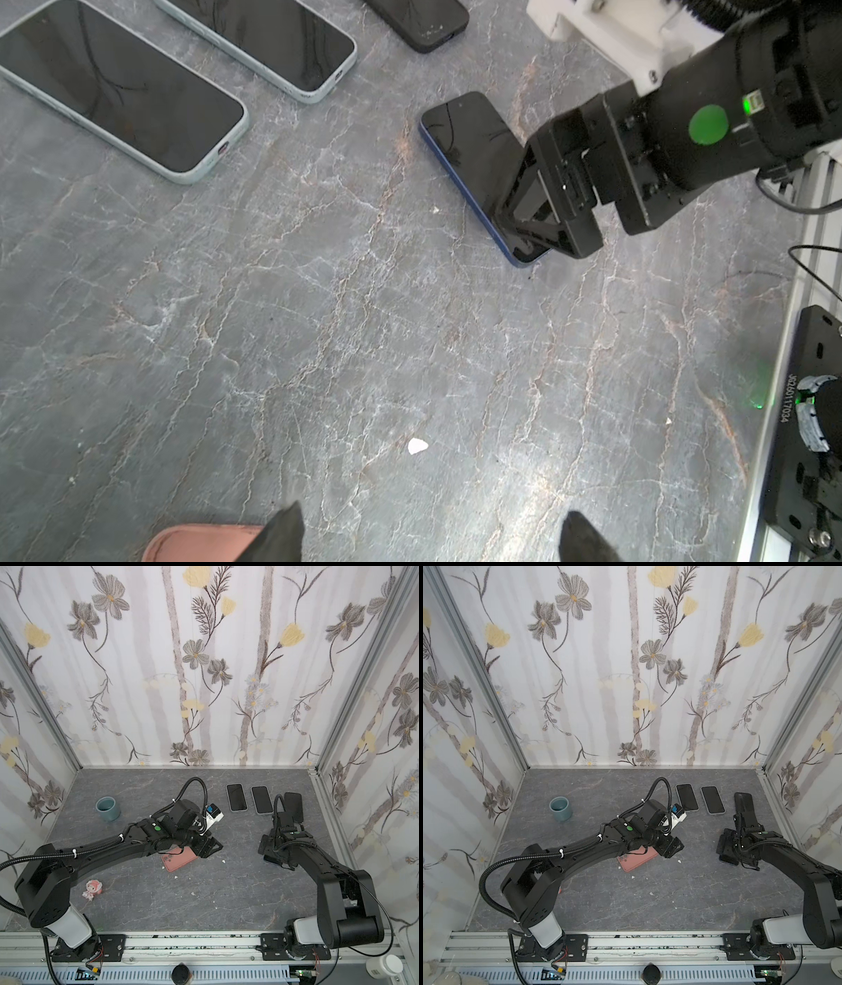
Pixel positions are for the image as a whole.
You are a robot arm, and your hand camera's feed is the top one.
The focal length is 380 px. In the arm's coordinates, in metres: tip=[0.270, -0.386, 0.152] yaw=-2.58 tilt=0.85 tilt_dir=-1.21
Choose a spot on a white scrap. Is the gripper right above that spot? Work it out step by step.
White scrap: at (417, 445)
Spot straight below the gripper: (375, 492)
Error right in the image ≈ 0.026 m
Error up in the image ≈ 0.024 m
Image right, in the arm's axes = (cos(yaw), sin(yaw)) = (cos(-2.58), sin(-2.58)) = (-0.846, -0.533)
Image up, in the arm's axes = (-sin(yaw), cos(yaw)) = (0.533, -0.846)
Move = error right × image right + error up × image up = 0.026 × (-0.846, -0.533) + 0.024 × (0.533, -0.846) = (-0.009, -0.034) m
New position = tip + move = (0.270, -0.386) + (-0.009, -0.034) = (0.261, -0.420) m
Length of the move = √((-0.009)² + (-0.034)²) = 0.035 m
Lined up (within 0.02 m)? 0.035 ≥ 0.02, so no
